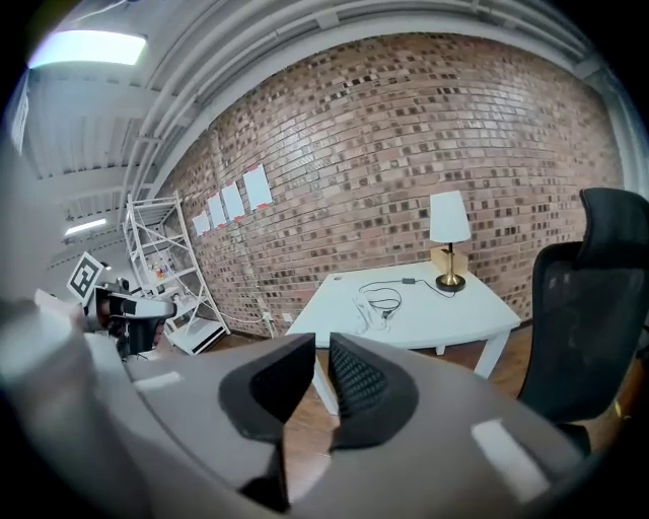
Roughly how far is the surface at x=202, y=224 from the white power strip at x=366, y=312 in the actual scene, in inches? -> 69.4 inches
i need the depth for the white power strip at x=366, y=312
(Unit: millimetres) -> 522 millimetres
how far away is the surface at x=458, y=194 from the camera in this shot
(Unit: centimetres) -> 40.4 centimetres
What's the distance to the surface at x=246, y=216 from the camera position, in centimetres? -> 113.9 centimetres
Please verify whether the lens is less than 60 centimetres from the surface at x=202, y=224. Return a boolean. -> false
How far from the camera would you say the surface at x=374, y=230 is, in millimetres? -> 879 millimetres
